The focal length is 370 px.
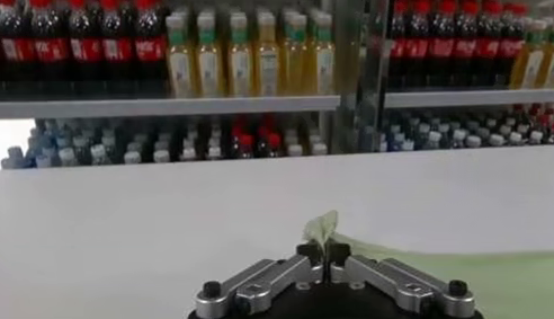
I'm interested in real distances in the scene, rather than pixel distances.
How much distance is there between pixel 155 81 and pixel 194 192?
2.081 ft

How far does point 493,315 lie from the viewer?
0.243m

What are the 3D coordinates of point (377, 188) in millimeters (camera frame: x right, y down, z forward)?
(111, 32, 398)

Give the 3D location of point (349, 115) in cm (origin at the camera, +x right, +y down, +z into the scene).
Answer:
(18.7, -11.2, 93.5)

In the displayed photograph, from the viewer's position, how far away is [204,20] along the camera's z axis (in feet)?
2.962

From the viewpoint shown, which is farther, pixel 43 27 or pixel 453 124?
pixel 453 124

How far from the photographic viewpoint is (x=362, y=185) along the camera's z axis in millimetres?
405

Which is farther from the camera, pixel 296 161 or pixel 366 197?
pixel 296 161

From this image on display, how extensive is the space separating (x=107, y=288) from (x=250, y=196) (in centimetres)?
15.5

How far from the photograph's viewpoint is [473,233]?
32.4cm

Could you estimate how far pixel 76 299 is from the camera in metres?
0.264

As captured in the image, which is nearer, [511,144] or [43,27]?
[43,27]

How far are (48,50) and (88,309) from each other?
0.813m

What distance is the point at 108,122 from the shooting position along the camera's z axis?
1.141m

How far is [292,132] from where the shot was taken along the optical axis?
45.16 inches

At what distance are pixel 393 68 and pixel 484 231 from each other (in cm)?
74.6

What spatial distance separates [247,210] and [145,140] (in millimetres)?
828

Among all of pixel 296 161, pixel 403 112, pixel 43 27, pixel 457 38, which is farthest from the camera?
pixel 403 112

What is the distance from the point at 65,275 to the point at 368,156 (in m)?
0.345

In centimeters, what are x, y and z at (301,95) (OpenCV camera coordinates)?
(6.6, -17.1, 98.5)

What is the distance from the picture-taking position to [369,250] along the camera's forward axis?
0.306 m

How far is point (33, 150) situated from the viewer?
107.1 centimetres

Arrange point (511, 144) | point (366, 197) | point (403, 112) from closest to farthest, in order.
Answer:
1. point (366, 197)
2. point (511, 144)
3. point (403, 112)
